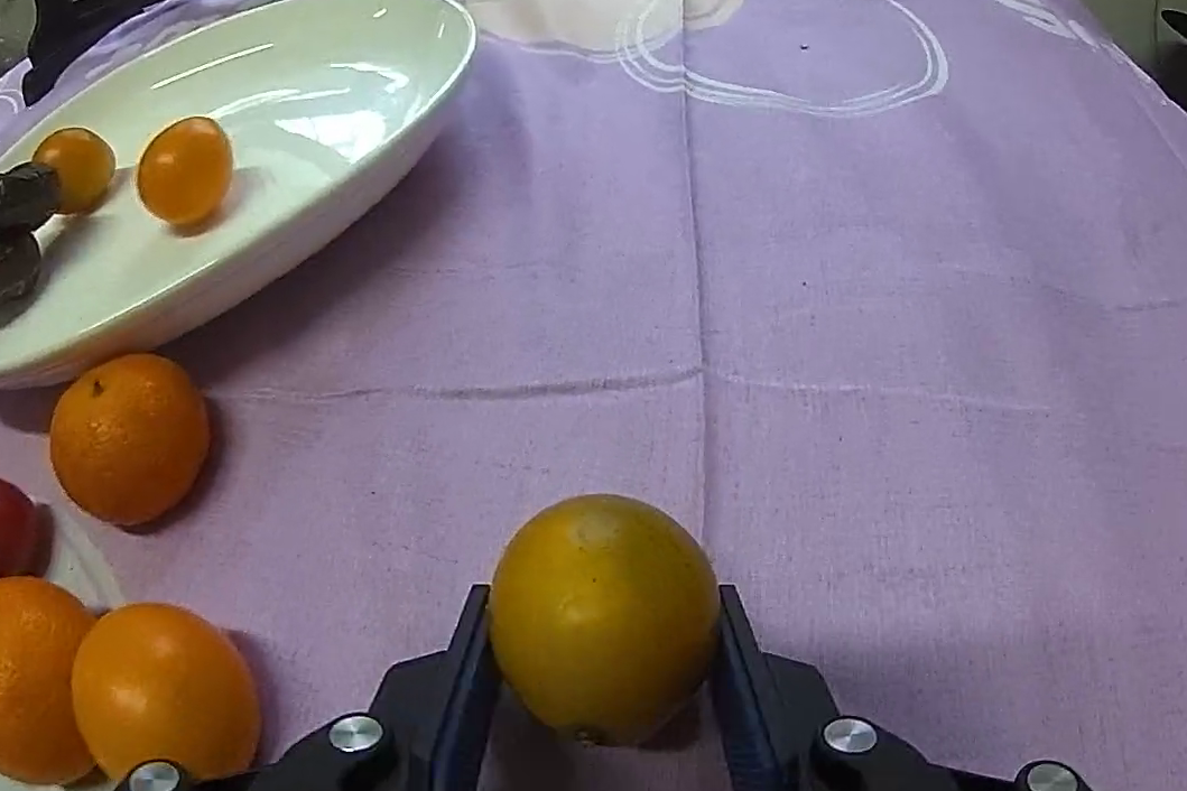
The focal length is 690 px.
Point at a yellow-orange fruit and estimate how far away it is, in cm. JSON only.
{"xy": [604, 617], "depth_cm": 9.2}
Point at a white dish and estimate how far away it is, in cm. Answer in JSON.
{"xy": [332, 68], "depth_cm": 26.2}
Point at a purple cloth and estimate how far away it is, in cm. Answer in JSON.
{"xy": [936, 341], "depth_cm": 16.3}
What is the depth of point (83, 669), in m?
0.092
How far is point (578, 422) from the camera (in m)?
0.156
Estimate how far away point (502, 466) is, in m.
0.151
